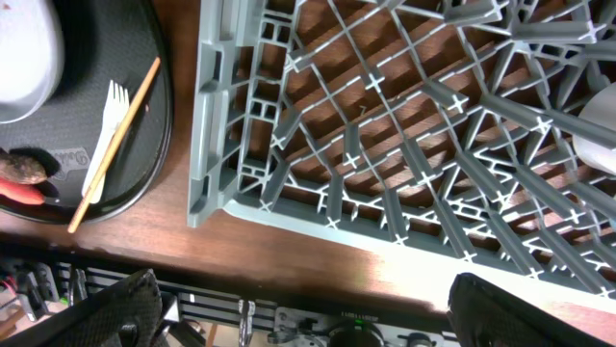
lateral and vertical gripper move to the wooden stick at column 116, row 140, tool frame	Left 19.8 cm / down 3.2 cm
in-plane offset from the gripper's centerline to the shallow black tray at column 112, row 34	Left 18.5 cm / up 6.9 cm
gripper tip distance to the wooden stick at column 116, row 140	31.0 cm
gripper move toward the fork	Left 19.4 cm / up 0.4 cm / forward 24.9 cm
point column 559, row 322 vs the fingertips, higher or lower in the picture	Lower
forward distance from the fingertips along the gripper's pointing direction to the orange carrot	24.6 cm
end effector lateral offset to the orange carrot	Left 33.3 cm
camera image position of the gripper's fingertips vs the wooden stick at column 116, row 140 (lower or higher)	Lower
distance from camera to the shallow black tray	29.4 cm
